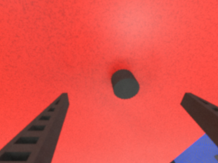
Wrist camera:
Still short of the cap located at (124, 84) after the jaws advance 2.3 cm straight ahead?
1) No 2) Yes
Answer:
1) No
